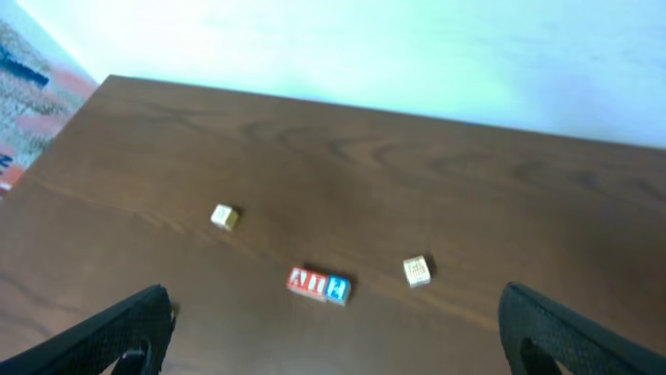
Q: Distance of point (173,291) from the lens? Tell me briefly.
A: Looks like 575 mm.
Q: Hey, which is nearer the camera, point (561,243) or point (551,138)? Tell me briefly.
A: Point (561,243) is closer to the camera.
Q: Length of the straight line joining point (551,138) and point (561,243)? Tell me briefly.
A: Around 193 mm.
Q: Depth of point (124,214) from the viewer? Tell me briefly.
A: It's about 680 mm away.
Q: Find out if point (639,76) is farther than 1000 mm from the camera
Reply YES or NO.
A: NO.
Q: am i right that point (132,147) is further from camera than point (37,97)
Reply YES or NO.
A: NO.
